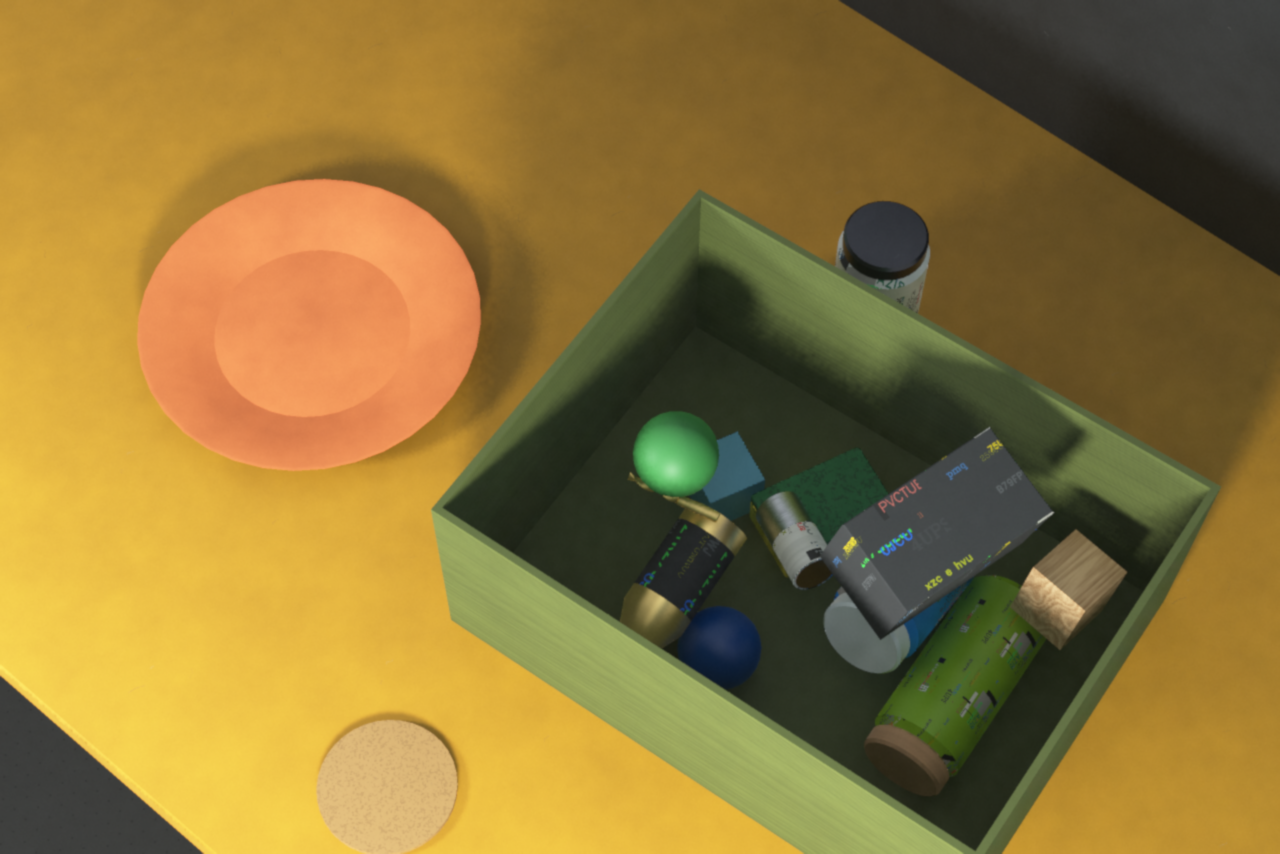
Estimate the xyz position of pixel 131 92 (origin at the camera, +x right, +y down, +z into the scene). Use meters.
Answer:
(-0.406, -0.267, 1.755)

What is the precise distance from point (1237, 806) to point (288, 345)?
0.751m

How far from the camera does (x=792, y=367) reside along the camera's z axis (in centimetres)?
160.2

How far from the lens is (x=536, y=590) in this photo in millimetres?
1378

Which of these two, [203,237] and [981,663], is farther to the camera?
[203,237]

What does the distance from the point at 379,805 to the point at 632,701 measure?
187 mm

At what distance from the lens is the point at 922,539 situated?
1.362m

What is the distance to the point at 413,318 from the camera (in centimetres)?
164.6

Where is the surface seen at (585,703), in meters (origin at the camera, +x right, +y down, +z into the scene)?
(-0.037, 0.188, 1.490)

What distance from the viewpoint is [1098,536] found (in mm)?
1520

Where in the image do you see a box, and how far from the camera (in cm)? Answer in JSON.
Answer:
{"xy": [935, 533], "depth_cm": 136.4}

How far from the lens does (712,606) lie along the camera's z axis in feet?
5.031

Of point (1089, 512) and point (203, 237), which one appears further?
point (203, 237)

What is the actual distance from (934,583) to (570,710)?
28.8 centimetres

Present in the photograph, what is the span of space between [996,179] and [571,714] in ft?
1.808

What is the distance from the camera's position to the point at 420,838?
145.1 centimetres

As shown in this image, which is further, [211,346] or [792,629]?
[211,346]

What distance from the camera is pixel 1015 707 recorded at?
1.497 metres
